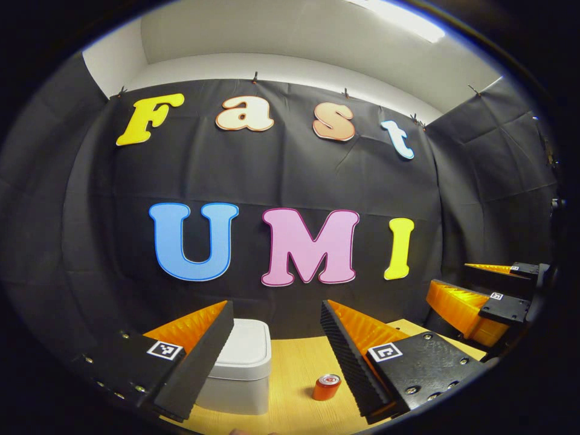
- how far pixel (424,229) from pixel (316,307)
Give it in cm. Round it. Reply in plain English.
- About 64 centimeters apart.
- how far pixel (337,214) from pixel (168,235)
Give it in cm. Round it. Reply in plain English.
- About 62 centimeters apart.
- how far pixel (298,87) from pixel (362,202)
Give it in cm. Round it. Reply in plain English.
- About 68 centimeters apart.
